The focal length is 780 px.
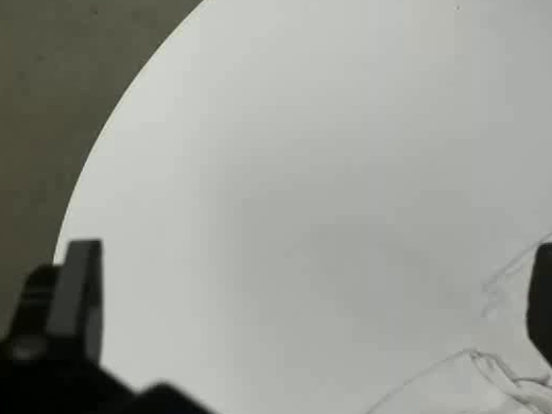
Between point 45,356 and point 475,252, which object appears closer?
point 45,356

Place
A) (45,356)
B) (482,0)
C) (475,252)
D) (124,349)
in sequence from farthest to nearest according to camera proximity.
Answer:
(124,349) → (475,252) → (482,0) → (45,356)

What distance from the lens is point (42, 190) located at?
1.437m

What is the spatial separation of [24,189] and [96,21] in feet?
1.179

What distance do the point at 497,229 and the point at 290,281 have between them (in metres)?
0.159

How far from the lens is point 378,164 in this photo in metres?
0.588

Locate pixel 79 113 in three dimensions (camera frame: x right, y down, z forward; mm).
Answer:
(-356, -170, 1372)

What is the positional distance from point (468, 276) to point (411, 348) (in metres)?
0.077

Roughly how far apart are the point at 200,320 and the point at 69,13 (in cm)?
83.2

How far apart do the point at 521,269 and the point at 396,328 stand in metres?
0.104

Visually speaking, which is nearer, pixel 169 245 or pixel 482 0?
pixel 482 0

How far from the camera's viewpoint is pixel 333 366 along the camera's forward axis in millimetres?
657

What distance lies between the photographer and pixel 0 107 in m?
1.390

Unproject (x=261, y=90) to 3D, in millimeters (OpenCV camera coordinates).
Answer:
(-12, -87, 581)

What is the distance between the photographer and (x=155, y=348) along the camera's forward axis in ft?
2.231

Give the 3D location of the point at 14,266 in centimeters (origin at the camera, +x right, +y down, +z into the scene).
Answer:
(-52.3, 12.1, 150.8)

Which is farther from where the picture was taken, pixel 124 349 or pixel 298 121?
pixel 124 349

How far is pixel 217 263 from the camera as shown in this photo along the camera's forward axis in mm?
639

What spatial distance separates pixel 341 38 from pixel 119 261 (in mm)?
261

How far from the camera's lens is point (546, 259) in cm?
16.5

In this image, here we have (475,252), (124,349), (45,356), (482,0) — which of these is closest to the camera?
(45,356)

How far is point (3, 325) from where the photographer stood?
156.7 centimetres

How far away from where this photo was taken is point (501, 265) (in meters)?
0.602
